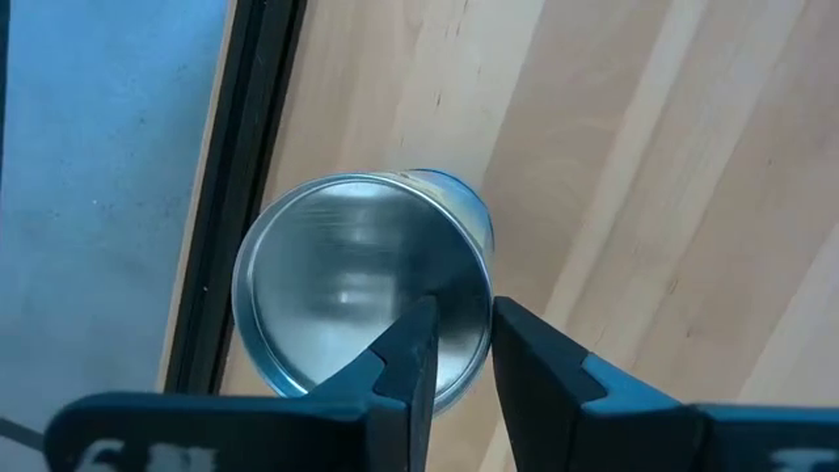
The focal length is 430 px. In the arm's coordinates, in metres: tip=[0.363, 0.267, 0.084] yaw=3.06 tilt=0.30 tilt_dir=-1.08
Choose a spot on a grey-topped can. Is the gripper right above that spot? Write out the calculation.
Grey-topped can: at (357, 281)
Spot straight below the gripper: (462, 314)
Gap right in the picture ~ -0.025 m
Gap up in the picture ~ 0.010 m
Picture right, in the arm's axes = (cos(yaw), sin(yaw)) = (cos(3.06), sin(3.06)) = (-0.997, 0.082)
Picture up, in the arm's axes = (-sin(yaw), cos(yaw)) = (-0.082, -0.997)
Move = gap right * picture right + gap up * picture up = -0.025 * (-0.997, 0.082) + 0.010 * (-0.082, -0.997) = (0.024, -0.012) m
New position = tip + move = (0.363, 0.267) + (0.024, -0.012) = (0.387, 0.255) m
Distance to move = sqrt(0.024**2 + (-0.012)**2) = 0.027 m
Lined up (within 0.02 m)? 0.027 >= 0.02, so no
